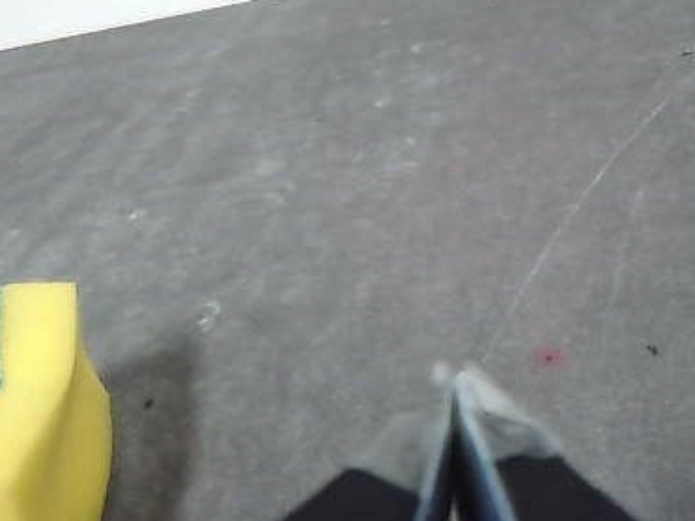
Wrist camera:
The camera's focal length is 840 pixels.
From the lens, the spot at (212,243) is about 432 millimeters away.
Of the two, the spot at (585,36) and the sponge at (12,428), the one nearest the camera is the sponge at (12,428).
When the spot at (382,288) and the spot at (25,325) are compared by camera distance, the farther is the spot at (382,288).
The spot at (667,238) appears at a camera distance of 332 millimeters.
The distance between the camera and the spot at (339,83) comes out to 561 millimeters.
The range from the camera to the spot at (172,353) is 366 millimeters.
